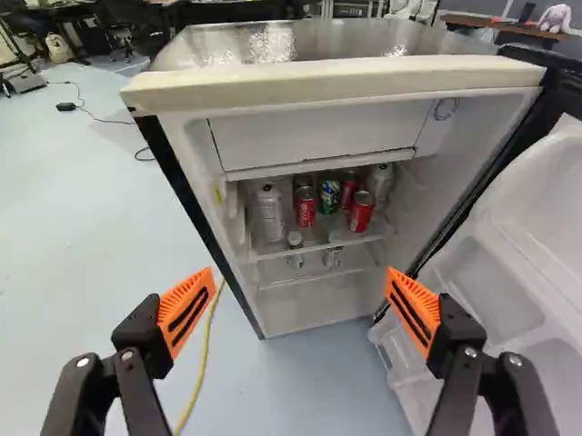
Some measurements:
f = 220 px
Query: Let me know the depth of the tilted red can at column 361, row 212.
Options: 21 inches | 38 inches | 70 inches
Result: 21 inches
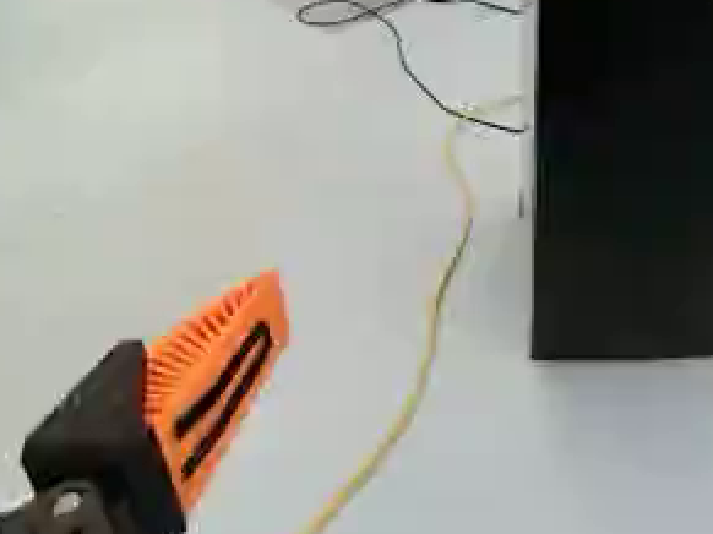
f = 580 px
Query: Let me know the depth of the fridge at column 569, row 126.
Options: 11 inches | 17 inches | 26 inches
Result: 26 inches
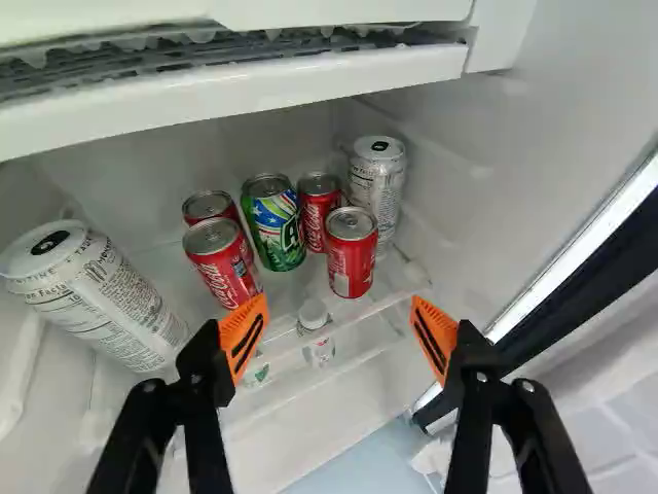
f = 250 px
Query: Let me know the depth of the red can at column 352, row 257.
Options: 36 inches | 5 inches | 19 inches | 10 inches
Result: 10 inches
